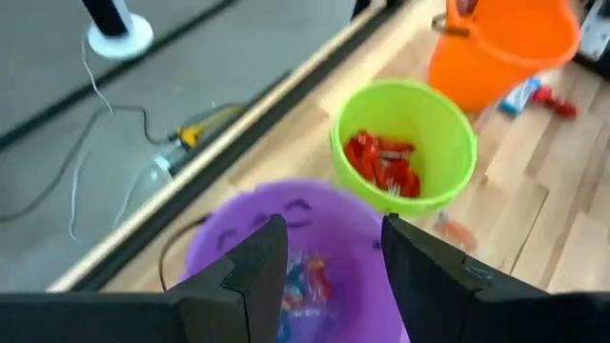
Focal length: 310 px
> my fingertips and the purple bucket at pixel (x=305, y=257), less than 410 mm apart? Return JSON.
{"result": true}
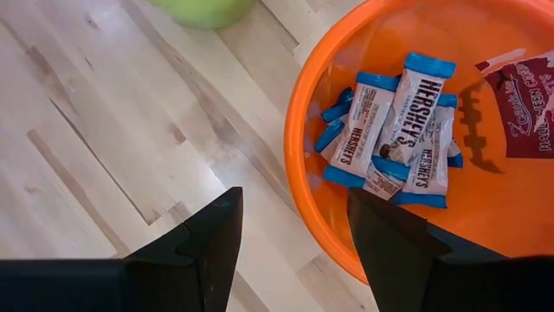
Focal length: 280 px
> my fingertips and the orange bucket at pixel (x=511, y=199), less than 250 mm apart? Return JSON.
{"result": true}
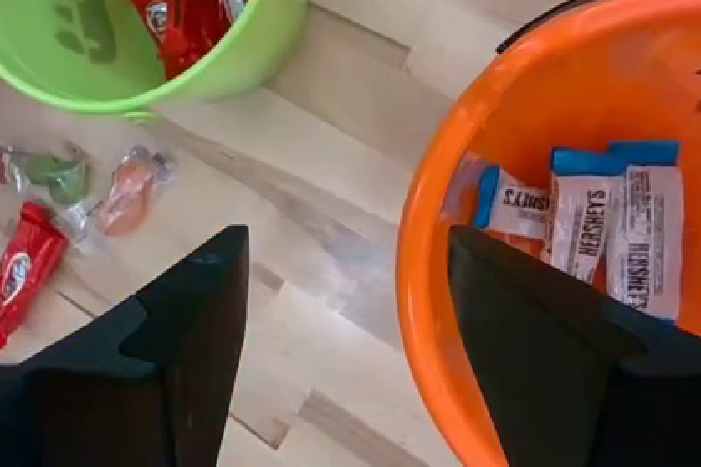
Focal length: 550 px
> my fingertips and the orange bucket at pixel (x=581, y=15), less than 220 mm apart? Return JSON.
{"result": true}
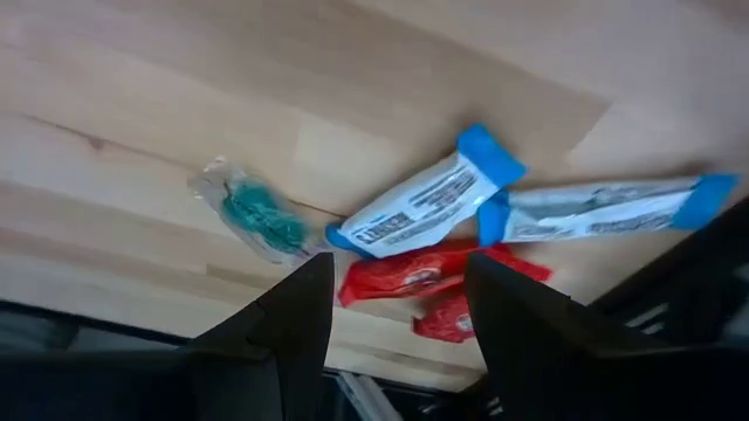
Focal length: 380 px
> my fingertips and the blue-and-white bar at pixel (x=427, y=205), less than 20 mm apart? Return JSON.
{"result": false}
